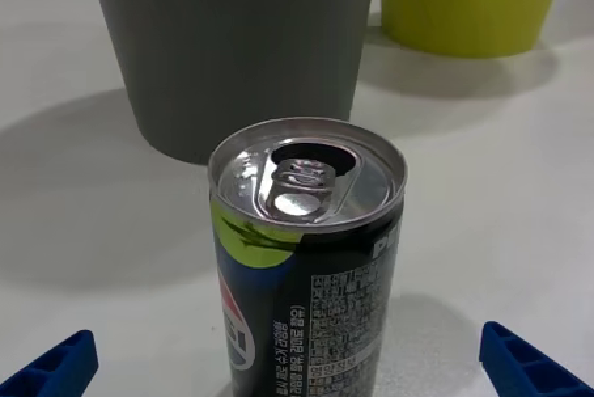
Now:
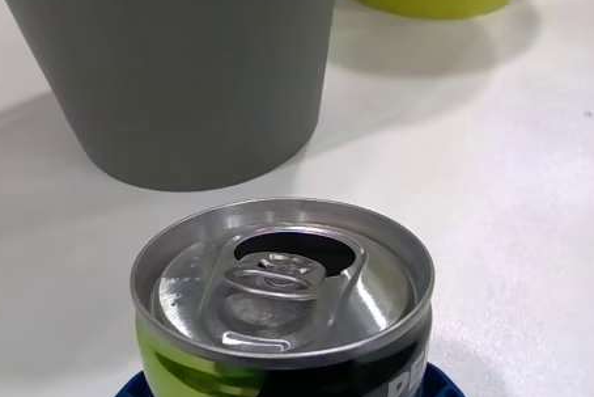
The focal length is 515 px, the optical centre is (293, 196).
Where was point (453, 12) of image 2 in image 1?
[478, 52]
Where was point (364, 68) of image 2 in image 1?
[395, 89]
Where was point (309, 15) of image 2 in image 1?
[350, 18]
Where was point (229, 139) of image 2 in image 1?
[275, 119]
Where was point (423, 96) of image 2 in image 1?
[446, 112]
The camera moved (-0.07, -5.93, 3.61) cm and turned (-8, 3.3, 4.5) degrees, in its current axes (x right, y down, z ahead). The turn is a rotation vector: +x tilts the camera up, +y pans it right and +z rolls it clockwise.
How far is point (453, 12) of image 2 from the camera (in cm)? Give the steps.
In image 1: (478, 52)
Lens distortion: small
With the camera's turn undone = (478, 52) rotated by (8, -3.3, -4.5) degrees = (439, -39)
Disparity in y = -39 - 12 = -51 px
Pixels from centre = -39 - 196 = -235 px
Depth = (focal length × move down - pixels from centre × move ahead) / disparity = (515 × (-5.93) - (-235) × 3.61) / (-51) = (-3053.95 - (-848.35)) / (-51) = -2205.6 / (-51) = 43.2 cm
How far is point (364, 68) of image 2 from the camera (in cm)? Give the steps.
In image 1: (395, 89)
Lens distortion: small
With the camera's turn undone = (395, 89) rotated by (8, -3.3, -4.5) degrees = (356, 6)
Disparity in y = 6 - 68 = -62 px
Pixels from centre = 6 - 196 = -190 px
Depth = (focal length × move down - pixels from centre × move ahead) / disparity = (515 × (-5.93) - (-190) × 3.61) / (-62) = (-3053.95 - (-685.9)) / (-62) = -2368.05 / (-62) = 38.2 cm
